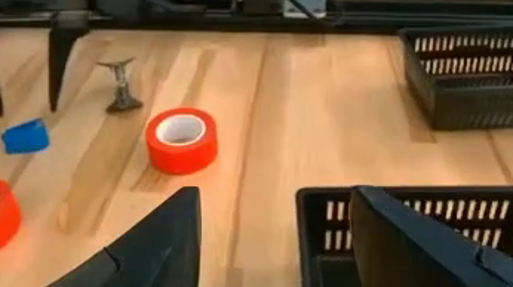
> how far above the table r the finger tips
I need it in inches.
7.5
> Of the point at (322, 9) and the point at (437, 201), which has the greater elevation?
point at (437, 201)
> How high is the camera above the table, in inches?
10.7
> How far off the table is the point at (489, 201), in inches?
1.8
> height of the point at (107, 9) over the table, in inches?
4.4
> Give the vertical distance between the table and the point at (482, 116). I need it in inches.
0.8
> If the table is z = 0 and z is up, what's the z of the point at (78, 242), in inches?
0.0
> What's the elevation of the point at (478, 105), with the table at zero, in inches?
1.3
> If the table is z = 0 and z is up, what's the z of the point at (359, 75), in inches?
0.0
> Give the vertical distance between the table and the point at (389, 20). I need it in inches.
0.7
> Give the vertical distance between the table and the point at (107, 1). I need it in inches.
4.6
